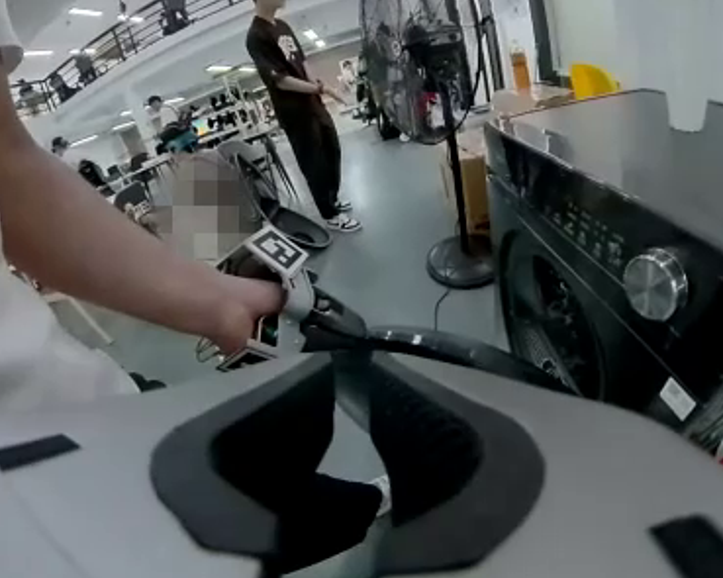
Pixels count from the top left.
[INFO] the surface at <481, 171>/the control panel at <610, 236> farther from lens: surface at <481, 171>
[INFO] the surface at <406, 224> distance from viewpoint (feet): 6
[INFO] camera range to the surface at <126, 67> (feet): 11
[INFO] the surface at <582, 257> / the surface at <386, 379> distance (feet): 1
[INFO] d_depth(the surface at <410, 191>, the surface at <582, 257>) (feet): 6
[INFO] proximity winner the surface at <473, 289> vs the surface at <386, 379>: surface at <386, 379>
